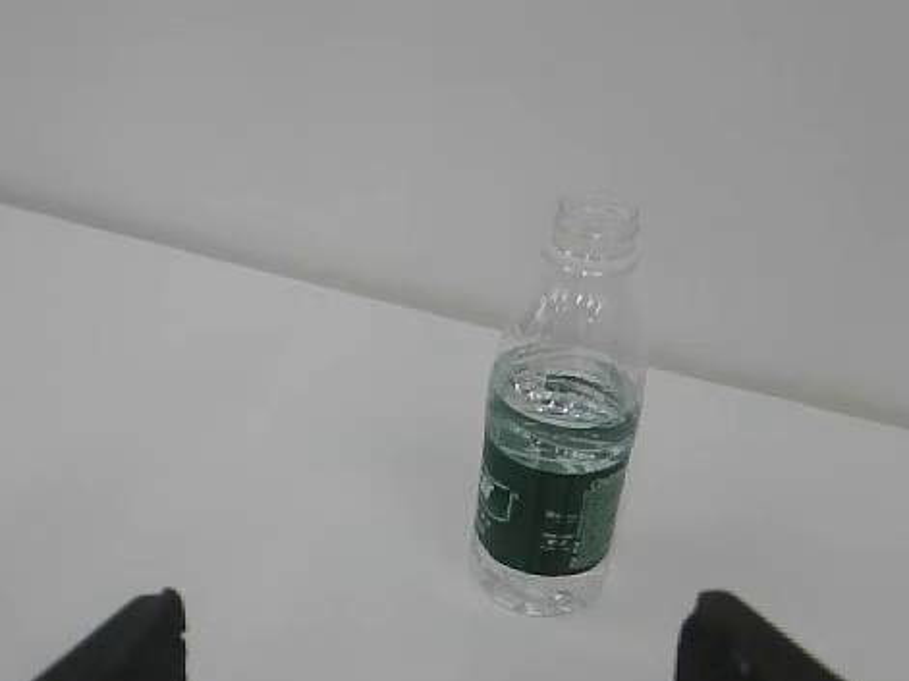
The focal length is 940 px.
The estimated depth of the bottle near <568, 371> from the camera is 0.348 meters.
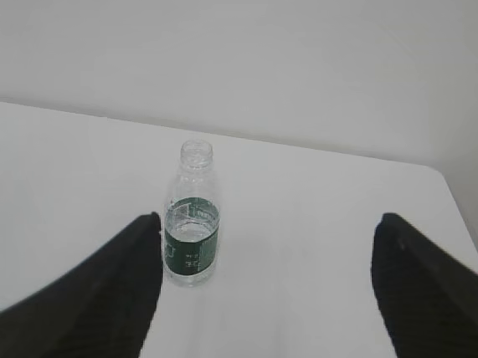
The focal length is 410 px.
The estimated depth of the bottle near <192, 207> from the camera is 0.406 meters.
